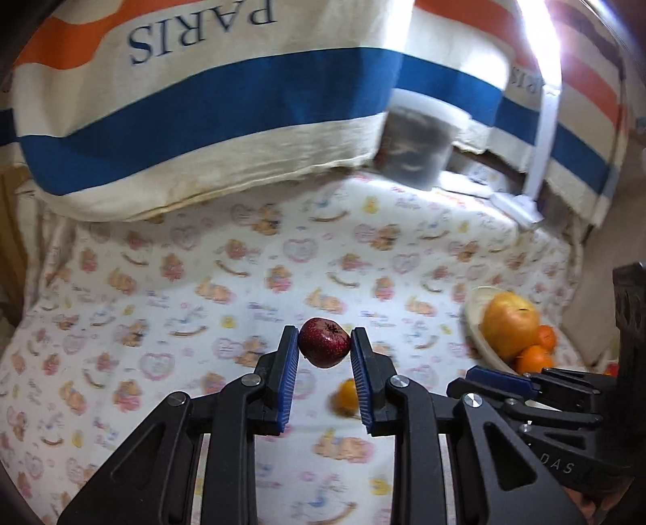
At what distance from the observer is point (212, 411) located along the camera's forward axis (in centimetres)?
6.9

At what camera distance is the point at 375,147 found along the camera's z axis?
0.23 meters

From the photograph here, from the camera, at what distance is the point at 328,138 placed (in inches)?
7.08

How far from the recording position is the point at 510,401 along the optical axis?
0.10 meters

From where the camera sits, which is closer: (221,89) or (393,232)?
(221,89)

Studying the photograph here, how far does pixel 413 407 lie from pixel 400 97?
265mm

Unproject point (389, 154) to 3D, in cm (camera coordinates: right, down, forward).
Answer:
(7.7, -13.1, 25.2)

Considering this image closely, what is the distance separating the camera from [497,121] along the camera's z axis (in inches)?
11.26

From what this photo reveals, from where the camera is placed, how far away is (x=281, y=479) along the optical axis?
13.1 centimetres

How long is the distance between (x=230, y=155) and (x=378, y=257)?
19.9cm

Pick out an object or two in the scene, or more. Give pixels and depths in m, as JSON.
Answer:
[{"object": "small yellow-orange fruit", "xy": [347, 397], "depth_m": 0.180}, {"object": "patterned cloth", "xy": [181, 283], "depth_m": 0.263}, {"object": "plate", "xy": [475, 323], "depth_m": 0.280}, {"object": "small dark red fruit", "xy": [324, 343], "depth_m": 0.113}]

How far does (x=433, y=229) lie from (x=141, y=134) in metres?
0.32

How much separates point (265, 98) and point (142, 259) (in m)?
0.23

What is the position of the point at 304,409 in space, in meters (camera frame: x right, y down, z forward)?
(-0.015, 0.117, 0.184)

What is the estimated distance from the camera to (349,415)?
18.5 centimetres

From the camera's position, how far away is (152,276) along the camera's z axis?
0.25 m

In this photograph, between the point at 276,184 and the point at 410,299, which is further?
the point at 410,299

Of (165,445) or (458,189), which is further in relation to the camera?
(458,189)
